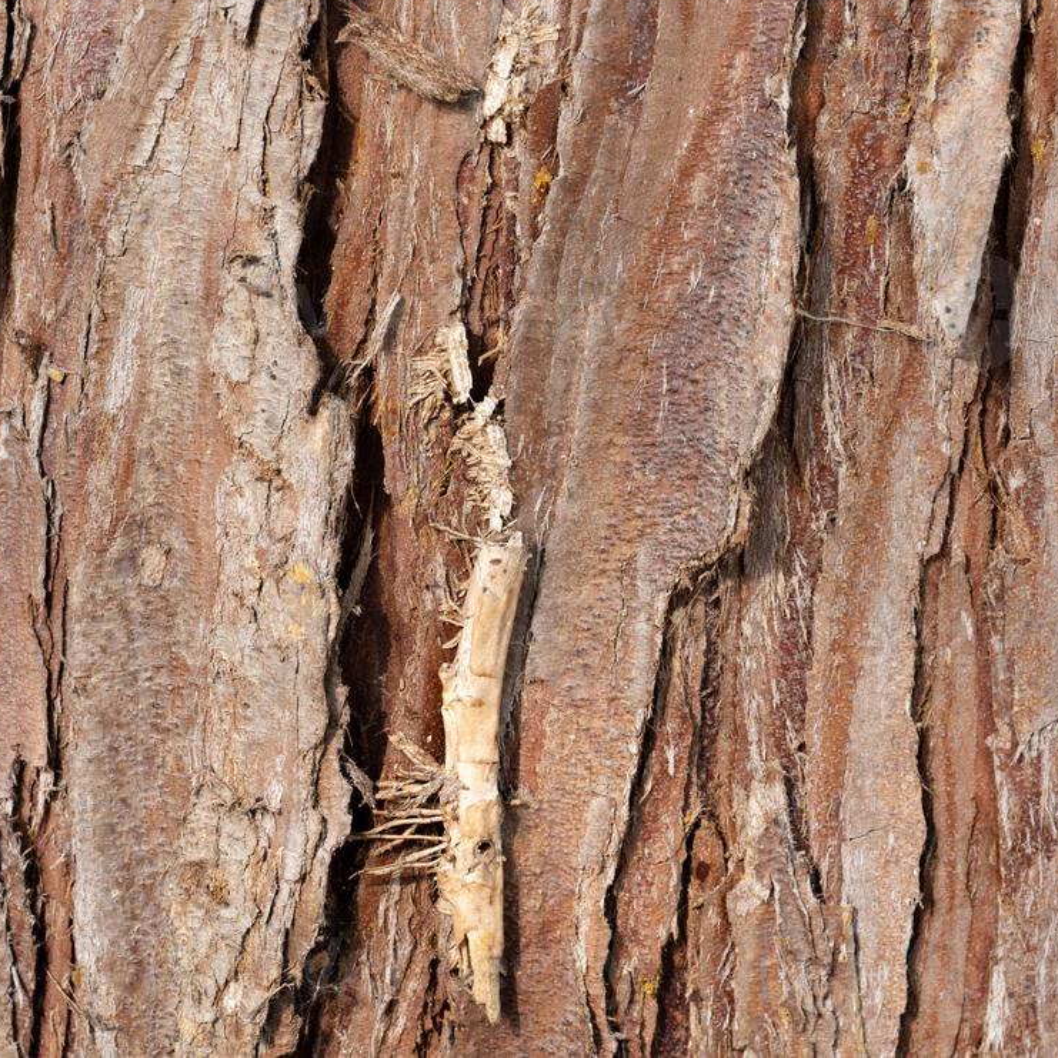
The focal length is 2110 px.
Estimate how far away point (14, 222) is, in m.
0.41
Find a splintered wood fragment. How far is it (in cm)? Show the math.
Location: (480, 768)
Edges: (484, 1013), (489, 543)
Size in the image = √((489 − 484)² + (1013 − 543)²) = 470 px
Actual size ≈ 9.0 cm
Distance from the camera = focal length × actual size / size in the image = 2110 × 9.0 / 470 = 40.4 cm
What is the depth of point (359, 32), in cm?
40.8
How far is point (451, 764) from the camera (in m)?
0.40
